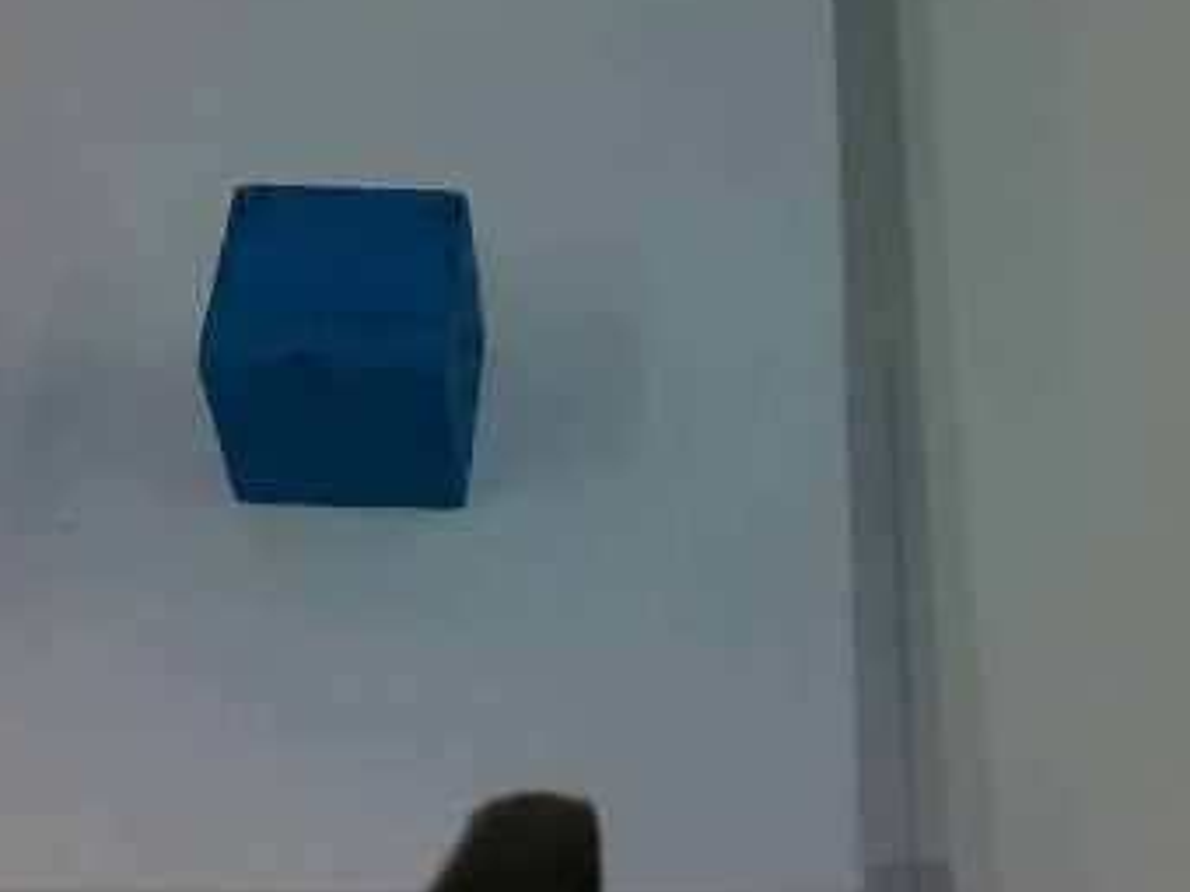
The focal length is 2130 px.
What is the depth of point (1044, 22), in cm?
56.3
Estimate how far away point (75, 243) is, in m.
0.511
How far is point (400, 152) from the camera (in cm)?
52.9
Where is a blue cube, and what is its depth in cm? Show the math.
Position in the image: (341, 344)
Edges: (341, 190), (341, 505)
Size in pixels = 505 - 190 = 315 px
Physical size ≈ 6.7 cm
Depth = focal length · physical size / size in pixels = 2130 · 6.7 / 315 = 45.3 cm
